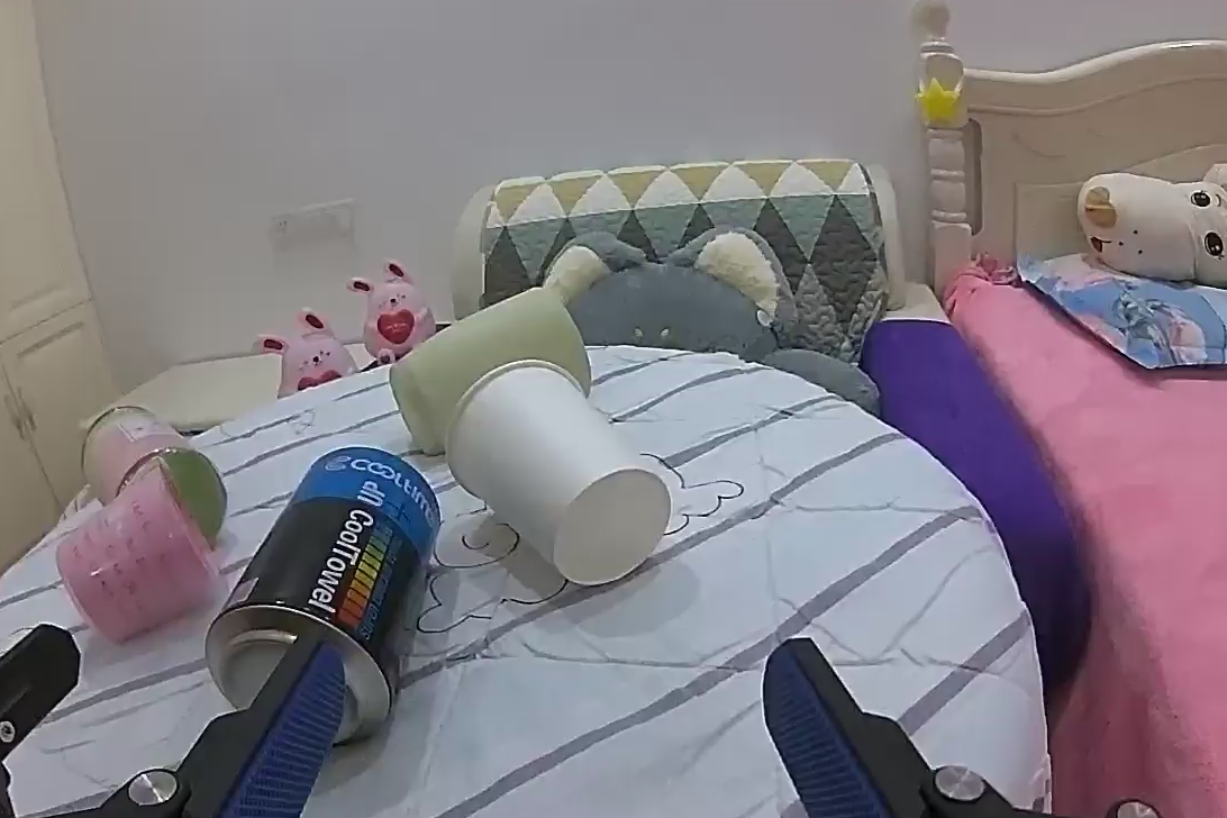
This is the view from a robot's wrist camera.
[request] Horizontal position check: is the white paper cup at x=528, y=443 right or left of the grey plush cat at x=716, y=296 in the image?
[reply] left
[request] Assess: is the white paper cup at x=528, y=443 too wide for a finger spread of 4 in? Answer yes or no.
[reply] no
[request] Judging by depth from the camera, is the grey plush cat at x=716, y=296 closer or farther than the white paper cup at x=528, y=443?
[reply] farther
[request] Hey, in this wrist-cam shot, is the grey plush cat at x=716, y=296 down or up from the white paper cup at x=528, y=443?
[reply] up
